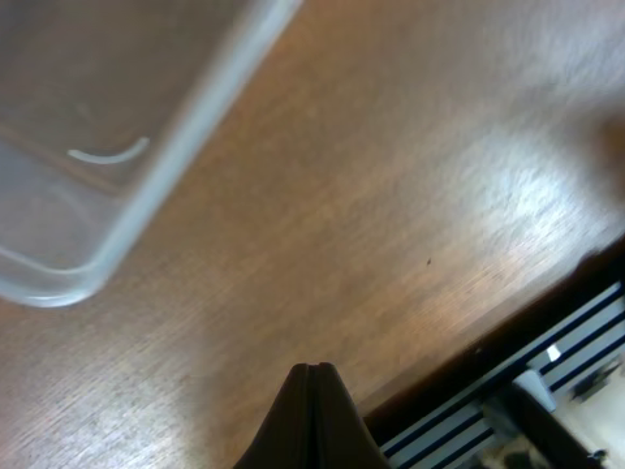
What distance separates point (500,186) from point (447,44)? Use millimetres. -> 92 millimetres
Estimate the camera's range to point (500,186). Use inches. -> 10.4 inches
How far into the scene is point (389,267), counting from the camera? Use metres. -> 0.267 metres
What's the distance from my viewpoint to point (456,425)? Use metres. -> 0.309 metres
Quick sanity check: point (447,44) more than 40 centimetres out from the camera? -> no
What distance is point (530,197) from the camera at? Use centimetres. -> 26.9 centimetres
